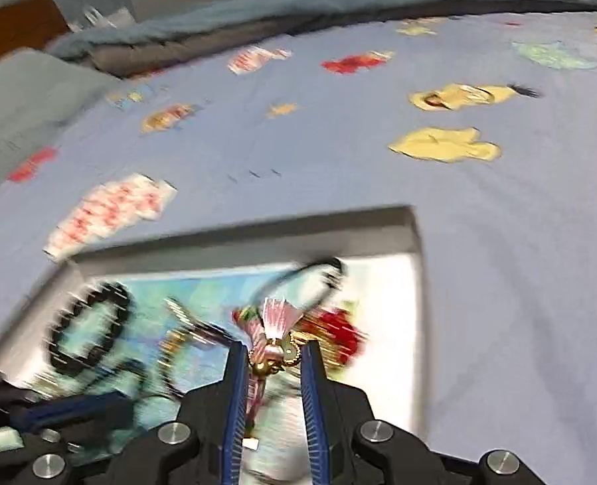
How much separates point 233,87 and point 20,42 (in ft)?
4.06

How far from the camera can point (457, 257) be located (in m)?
0.23

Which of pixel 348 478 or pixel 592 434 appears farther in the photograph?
pixel 592 434

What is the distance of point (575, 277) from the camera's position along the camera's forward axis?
7.50 inches

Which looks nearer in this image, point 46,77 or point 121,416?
point 121,416

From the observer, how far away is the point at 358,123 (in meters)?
0.43

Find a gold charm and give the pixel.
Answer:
(273, 353)

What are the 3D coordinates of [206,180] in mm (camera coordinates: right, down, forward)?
(-96, -67, 422)

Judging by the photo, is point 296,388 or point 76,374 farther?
point 76,374

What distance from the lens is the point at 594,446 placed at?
0.390ft

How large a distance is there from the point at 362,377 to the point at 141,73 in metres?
1.21

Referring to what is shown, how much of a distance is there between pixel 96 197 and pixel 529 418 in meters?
0.50

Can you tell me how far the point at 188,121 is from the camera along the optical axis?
0.62 metres

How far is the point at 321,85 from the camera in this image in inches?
23.36

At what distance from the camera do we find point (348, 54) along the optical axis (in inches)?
28.56

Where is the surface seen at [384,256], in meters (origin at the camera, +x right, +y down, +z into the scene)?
(0.053, 0.008, 0.245)

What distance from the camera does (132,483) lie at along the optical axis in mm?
57

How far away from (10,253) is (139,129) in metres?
0.34
